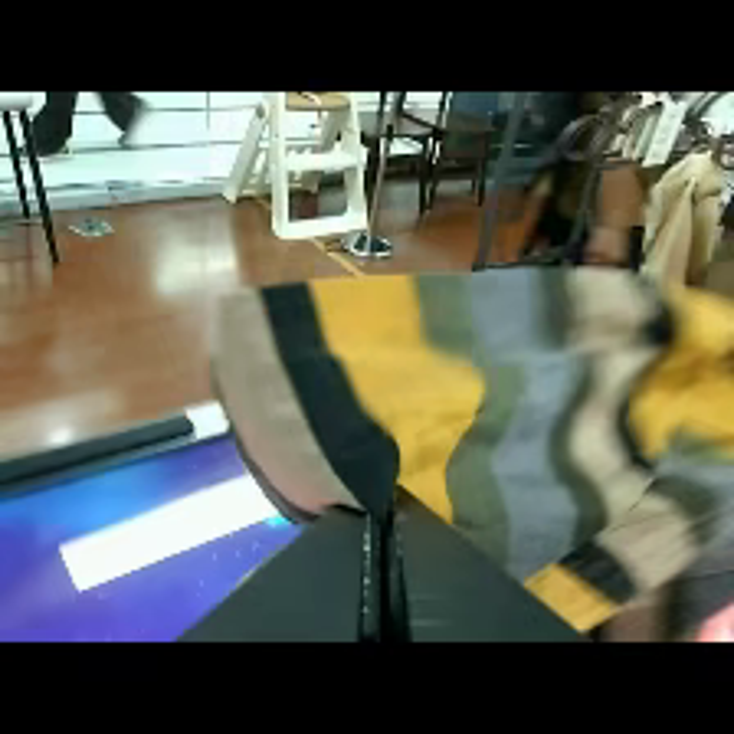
The z-distance from the camera to the spot at (145,224) is 11 ft.
The spot at (270,122) and the spot at (31,283) are 4 ft apart.
Relative to the camera, the spot at (31,283) sits at a depth of 9 ft.
The straight-line distance between the spot at (188,306) and the spot at (27,303) is 2 ft.
The real-world distance between the spot at (388,158) and the spot at (155,312) is approximately 6 ft.
The scene depth at the spot at (155,312) is 9 ft.
Looking at the spot at (388,158) and the spot at (27,303), the one further back is the spot at (388,158).
The scene depth at the spot at (188,306) is 9 ft.
